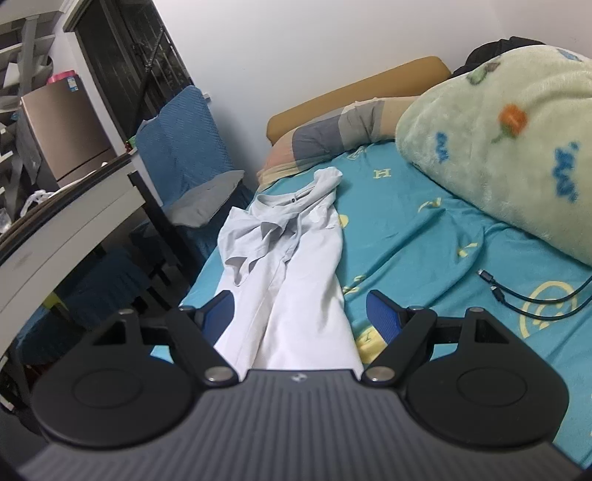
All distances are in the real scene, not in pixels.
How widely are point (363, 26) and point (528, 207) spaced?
1079 millimetres

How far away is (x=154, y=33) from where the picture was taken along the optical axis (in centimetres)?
121.9

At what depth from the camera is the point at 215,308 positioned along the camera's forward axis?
0.361 ft

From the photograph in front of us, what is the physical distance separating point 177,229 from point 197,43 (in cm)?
97.5

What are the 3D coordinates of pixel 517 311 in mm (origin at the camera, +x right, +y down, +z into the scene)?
(237, 90, 223)

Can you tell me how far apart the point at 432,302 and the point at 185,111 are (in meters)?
1.31

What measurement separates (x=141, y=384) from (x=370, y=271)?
33.0cm

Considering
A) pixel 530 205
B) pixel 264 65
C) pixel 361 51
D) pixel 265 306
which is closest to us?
pixel 530 205

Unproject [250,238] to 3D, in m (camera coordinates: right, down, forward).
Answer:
(-0.094, 0.017, 0.512)

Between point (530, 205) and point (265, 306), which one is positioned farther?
point (265, 306)

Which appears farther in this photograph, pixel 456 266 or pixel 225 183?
pixel 225 183

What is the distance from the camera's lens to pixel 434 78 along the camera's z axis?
87.0cm

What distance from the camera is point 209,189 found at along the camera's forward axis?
1.13 metres

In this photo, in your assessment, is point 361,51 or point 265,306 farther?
point 361,51

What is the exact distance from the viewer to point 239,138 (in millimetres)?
1376

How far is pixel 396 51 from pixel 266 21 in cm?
60.1

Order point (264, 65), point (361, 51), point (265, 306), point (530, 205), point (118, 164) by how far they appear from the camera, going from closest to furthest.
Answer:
point (530, 205) < point (265, 306) < point (118, 164) < point (361, 51) < point (264, 65)

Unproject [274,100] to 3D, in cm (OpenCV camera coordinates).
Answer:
(-12.7, -61.6, 121.4)

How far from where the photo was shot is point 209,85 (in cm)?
124.7

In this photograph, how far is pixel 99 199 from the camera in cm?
69.7

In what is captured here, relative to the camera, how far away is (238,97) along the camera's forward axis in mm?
1252

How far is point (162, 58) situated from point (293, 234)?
160.0cm

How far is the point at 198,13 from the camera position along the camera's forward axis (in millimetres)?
1017
